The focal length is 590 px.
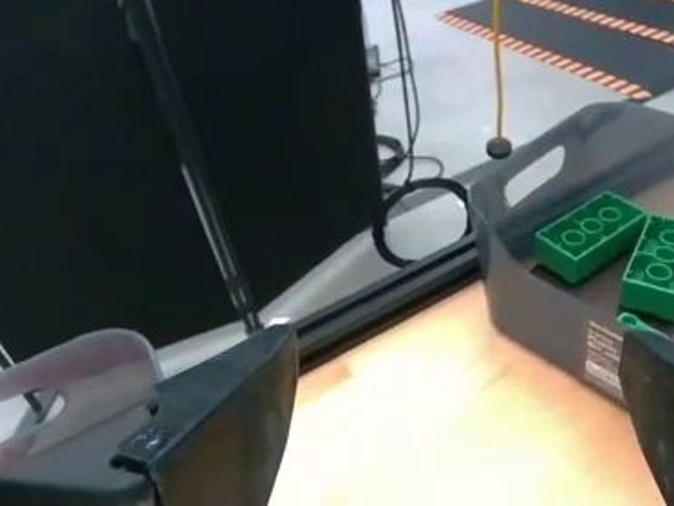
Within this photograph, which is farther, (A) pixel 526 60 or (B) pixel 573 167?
(A) pixel 526 60

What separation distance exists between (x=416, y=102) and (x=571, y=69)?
680 mm

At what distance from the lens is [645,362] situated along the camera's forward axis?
92mm

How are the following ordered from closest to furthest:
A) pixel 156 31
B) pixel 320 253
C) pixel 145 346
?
pixel 145 346
pixel 156 31
pixel 320 253

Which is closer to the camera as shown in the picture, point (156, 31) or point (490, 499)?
point (490, 499)

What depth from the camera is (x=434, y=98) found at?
2363mm

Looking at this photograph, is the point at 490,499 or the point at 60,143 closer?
the point at 490,499

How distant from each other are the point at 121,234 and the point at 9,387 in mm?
1126

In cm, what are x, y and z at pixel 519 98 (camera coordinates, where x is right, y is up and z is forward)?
(71.8, 60.8, 223.7)

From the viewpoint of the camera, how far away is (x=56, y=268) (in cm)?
132.5

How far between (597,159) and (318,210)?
4.074 ft

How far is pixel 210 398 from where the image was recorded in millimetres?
76

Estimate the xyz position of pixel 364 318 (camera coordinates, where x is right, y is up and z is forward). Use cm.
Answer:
(1.6, -3.6, 32.1)

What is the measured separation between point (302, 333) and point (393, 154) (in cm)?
178.4

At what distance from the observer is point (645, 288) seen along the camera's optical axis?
286mm

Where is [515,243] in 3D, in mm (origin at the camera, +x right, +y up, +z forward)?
(102, 6, 325)

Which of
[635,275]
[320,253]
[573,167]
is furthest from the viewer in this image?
[320,253]

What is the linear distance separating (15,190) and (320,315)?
3.552 feet

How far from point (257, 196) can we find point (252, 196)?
0.014 metres

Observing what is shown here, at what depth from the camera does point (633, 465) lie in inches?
9.49

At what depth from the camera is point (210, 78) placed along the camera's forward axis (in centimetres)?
122.2

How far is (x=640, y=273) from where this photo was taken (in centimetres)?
30.0

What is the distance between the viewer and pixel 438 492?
25.0 centimetres
